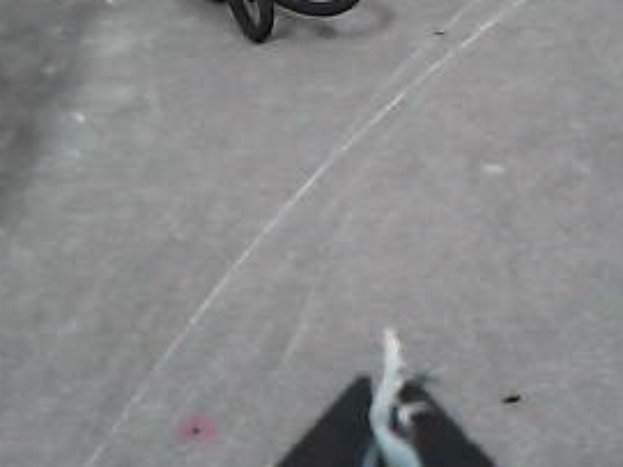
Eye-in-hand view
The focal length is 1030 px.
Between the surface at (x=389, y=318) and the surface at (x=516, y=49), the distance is 7.2 inches.
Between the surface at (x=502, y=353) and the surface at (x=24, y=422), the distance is 5.4 inches.
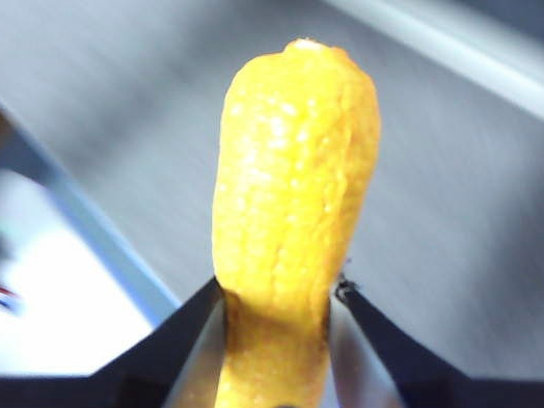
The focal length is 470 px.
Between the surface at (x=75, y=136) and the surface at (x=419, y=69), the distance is 12.7 inches.
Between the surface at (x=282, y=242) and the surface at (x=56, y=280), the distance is 14.6 inches.
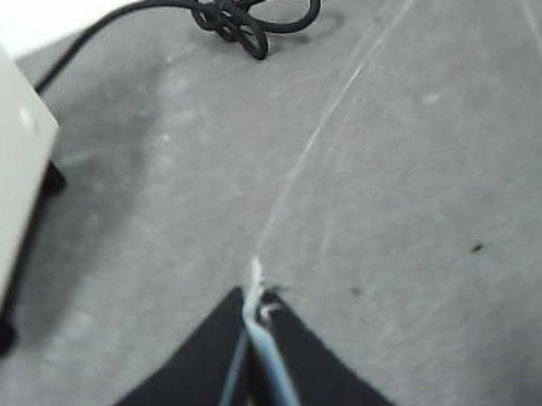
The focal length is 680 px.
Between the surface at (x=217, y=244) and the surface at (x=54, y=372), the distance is 3.9 inches.
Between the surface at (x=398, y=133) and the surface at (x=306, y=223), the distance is 2.8 inches.
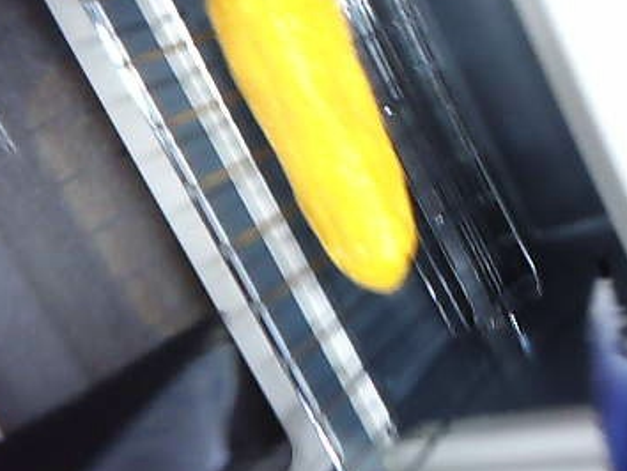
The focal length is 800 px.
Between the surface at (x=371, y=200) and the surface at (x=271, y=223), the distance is 2.2 inches.
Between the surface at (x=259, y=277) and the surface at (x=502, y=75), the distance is 7.6 inches.
